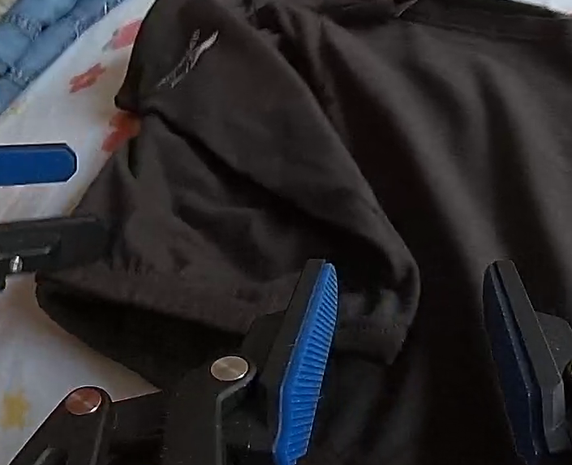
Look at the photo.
So is pixel (437, 117) further from the camera than 10 cm, would you say?
Options: No | Yes
Yes
What distance separates pixel (238, 267) from the camera?
Options: 19 cm | 28 cm | 61 cm | 41 cm
19 cm
which is deeper pixel (216, 390) or pixel (86, 66)
Options: pixel (216, 390) | pixel (86, 66)
pixel (86, 66)
Judge whether pixel (351, 346) lies more than 8 cm away from the camera.
Options: No | Yes
Yes
How far is pixel (436, 311) from where the picture was taken?
Options: 27 cm | 16 cm
16 cm
camera to pixel (553, 83) distance pls
Options: 20 cm | 69 cm | 46 cm | 31 cm
20 cm
